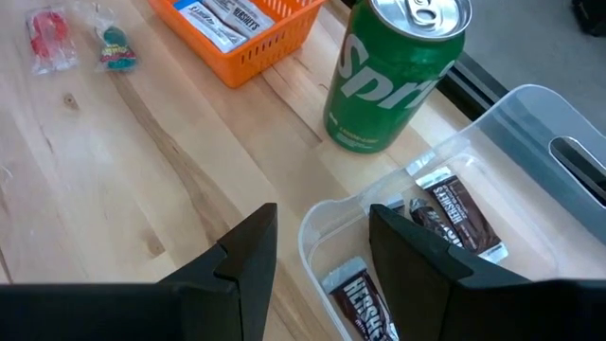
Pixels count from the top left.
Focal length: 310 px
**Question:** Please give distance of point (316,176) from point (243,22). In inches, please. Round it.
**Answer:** 6

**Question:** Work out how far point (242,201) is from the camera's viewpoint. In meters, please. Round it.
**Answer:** 0.23

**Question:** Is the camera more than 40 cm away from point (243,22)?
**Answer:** No.

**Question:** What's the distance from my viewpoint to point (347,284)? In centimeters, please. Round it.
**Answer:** 21

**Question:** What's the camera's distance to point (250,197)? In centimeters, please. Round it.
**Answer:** 23

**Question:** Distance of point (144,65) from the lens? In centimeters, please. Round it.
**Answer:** 27

